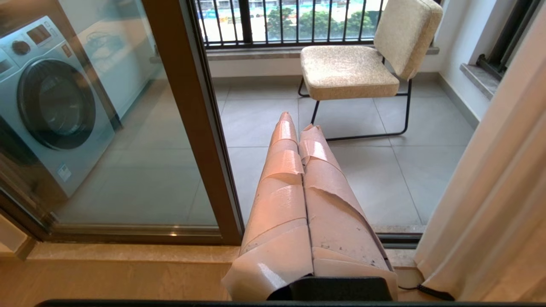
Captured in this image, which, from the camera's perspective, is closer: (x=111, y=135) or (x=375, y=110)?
(x=111, y=135)

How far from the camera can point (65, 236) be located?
4.124 ft

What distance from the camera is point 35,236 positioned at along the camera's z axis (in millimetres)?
1267

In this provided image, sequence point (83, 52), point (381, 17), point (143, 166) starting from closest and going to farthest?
point (83, 52) < point (143, 166) < point (381, 17)

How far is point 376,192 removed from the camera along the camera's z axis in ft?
5.060

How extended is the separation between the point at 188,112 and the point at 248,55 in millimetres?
1603

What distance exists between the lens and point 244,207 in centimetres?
151.9

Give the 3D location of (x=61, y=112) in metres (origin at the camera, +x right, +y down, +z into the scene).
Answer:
(-0.644, -0.140, 0.828)

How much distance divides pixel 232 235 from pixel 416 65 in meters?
1.327

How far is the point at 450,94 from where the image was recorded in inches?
82.75

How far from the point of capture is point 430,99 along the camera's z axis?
2108 millimetres

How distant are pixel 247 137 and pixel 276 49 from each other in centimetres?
84.2

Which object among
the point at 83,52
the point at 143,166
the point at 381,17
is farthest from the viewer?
the point at 381,17

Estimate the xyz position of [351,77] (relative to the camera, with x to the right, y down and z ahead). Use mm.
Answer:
(457, -483, 1636)

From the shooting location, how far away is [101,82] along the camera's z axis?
0.756 metres

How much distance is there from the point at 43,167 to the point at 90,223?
1.256 feet

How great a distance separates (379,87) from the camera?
1.581 meters

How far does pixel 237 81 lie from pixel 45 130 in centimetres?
169.2

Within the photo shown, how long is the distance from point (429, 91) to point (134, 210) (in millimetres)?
2216

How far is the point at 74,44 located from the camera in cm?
68.2

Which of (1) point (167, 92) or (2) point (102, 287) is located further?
(2) point (102, 287)

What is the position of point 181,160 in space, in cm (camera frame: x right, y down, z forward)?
(-32.4, 0.7, 96.8)
